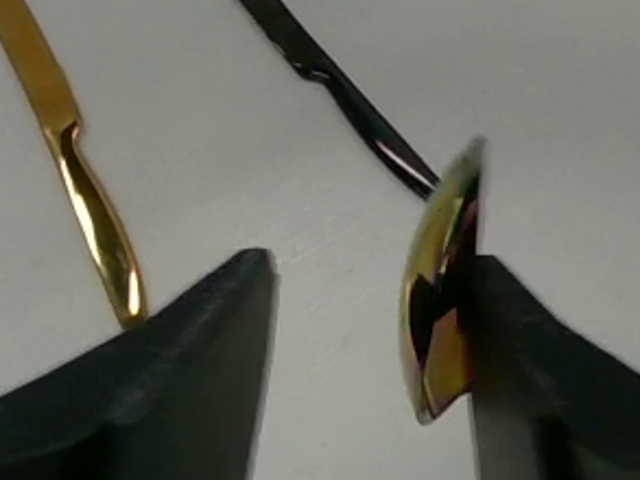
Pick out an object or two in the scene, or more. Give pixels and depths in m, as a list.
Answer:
- black knife (298, 40): 0.437 m
- gold knife (46, 105): 0.395 m

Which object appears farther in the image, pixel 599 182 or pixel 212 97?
pixel 599 182

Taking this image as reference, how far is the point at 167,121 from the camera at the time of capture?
1.353 feet

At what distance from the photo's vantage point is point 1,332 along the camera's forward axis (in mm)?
372

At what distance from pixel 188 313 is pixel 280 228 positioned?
12.02 inches

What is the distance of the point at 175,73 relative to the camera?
1.374 ft

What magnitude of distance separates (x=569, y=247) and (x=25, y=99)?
287mm

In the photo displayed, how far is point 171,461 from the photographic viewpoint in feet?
0.291

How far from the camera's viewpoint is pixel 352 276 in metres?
0.423

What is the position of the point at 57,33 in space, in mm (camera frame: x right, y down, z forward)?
(-123, -97, 406)

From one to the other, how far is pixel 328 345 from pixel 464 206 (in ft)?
0.959

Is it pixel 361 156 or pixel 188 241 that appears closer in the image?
pixel 188 241

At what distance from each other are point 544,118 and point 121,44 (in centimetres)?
23.4

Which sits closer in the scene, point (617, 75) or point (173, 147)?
point (173, 147)

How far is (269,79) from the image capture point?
1.418 ft

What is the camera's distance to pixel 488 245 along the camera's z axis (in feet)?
1.469

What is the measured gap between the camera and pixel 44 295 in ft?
1.247

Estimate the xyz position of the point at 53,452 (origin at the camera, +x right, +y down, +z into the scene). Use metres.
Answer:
(-0.019, 0.015, 0.064)
